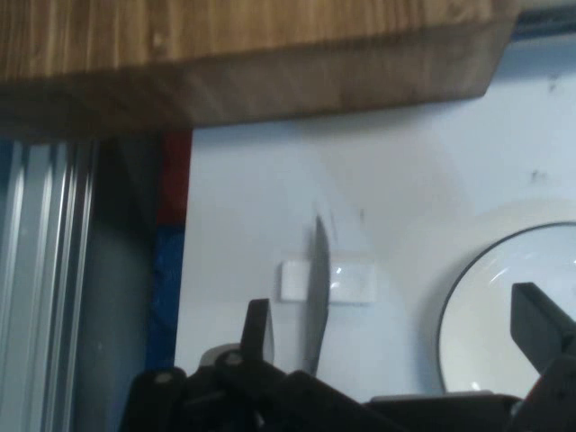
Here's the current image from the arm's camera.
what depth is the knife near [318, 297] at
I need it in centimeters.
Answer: 41 centimeters
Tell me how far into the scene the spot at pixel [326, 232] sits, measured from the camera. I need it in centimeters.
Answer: 42 centimeters
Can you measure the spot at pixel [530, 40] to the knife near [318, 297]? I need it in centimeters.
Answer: 23 centimeters
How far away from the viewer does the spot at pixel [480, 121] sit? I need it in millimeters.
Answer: 417 millimeters
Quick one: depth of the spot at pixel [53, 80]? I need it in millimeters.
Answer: 344 millimeters
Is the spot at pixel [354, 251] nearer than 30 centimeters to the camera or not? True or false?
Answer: False
